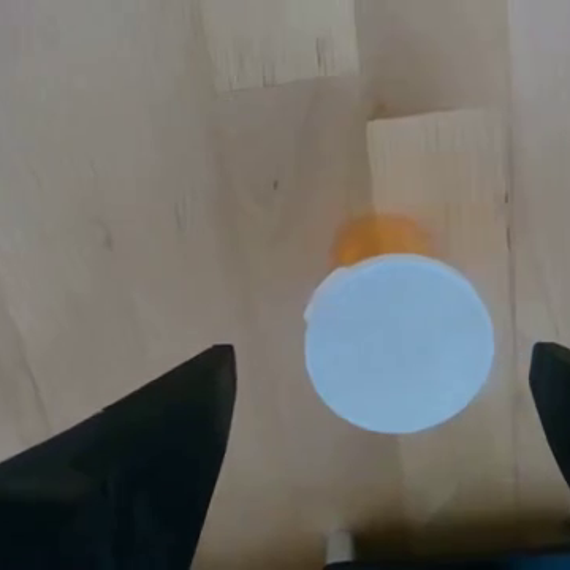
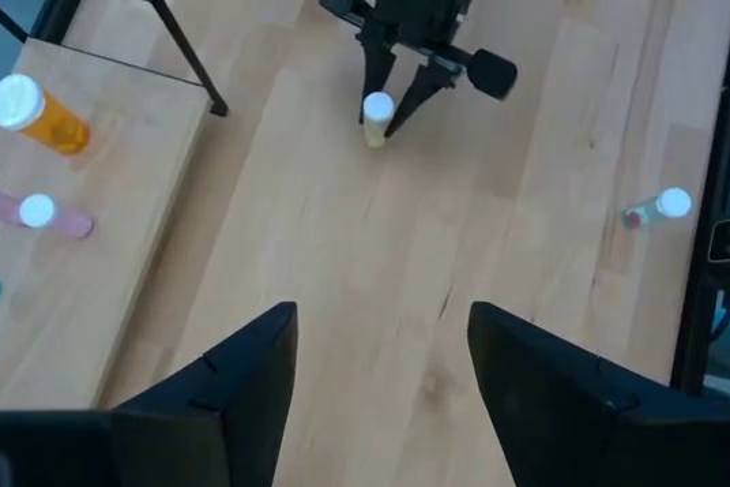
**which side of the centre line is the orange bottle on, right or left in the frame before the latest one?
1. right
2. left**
1.

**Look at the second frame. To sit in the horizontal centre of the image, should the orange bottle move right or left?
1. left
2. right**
2.

